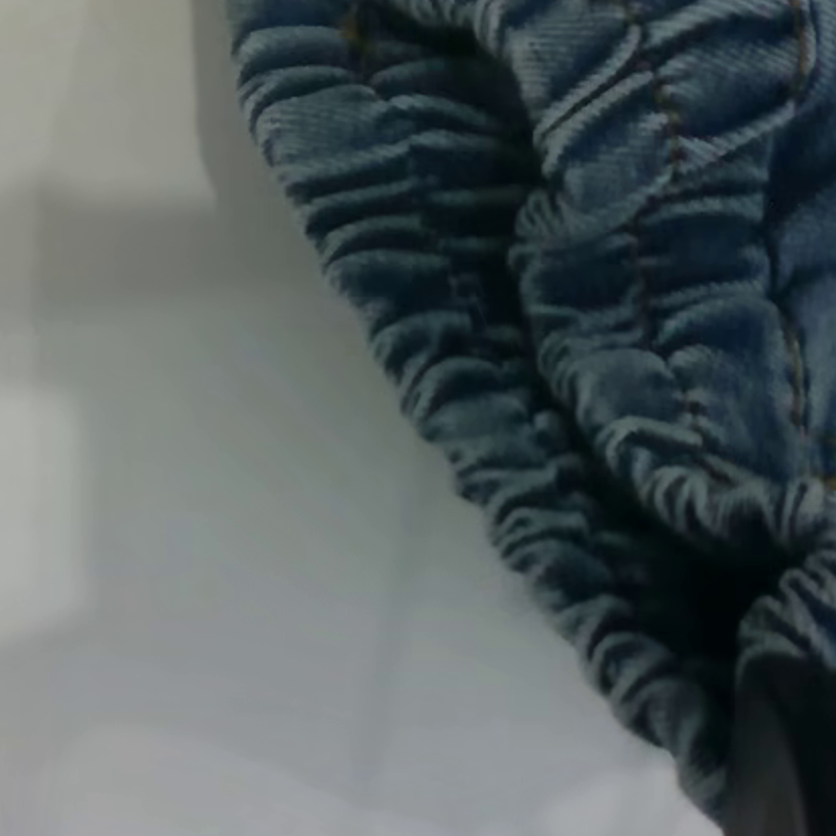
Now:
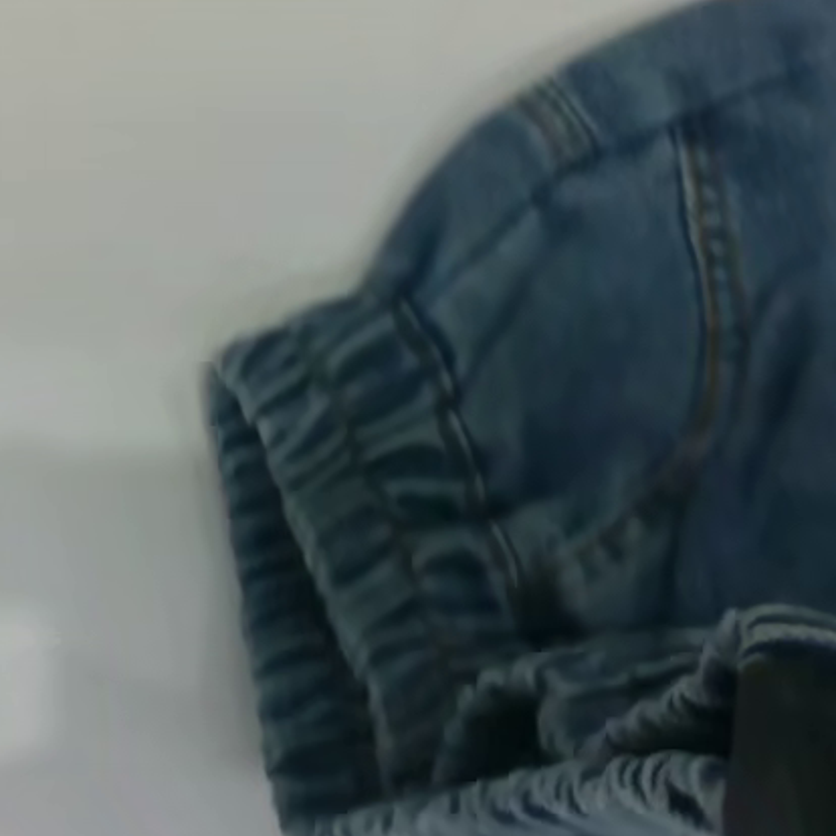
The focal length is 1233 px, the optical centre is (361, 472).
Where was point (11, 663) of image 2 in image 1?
out of view
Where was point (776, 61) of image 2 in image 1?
out of view
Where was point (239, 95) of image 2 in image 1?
out of view
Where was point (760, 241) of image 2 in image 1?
out of view
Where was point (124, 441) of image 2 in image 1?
out of view
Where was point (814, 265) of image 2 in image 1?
out of view
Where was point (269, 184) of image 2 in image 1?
out of view
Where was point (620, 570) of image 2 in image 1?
out of view
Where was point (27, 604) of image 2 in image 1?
out of view
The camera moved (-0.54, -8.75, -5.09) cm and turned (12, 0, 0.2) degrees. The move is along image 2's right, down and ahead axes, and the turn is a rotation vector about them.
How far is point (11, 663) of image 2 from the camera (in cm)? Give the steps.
Match in image 1: out of view, so can't triangulate
Depth by eye ≈ 25.9 cm
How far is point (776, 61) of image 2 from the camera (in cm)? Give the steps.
Match in image 1: out of view, so can't triangulate
Depth by eye ≈ 29.5 cm
